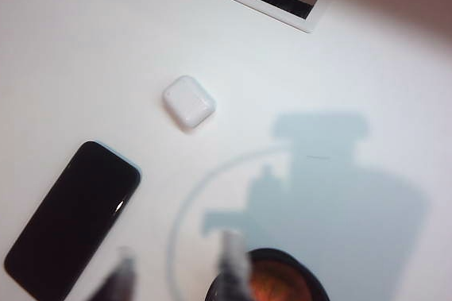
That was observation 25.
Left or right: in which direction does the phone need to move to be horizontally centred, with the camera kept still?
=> right
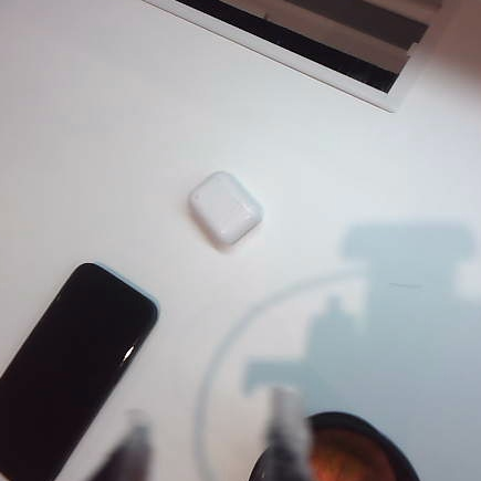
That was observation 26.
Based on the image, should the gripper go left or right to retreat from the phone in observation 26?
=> right
